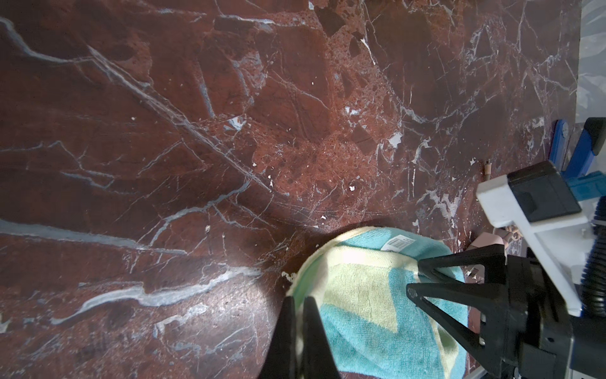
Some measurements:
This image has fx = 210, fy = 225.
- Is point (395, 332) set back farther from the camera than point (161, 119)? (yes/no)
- yes
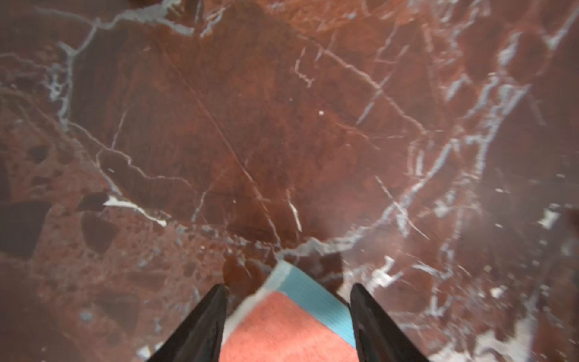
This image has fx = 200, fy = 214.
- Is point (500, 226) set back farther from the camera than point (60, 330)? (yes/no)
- yes
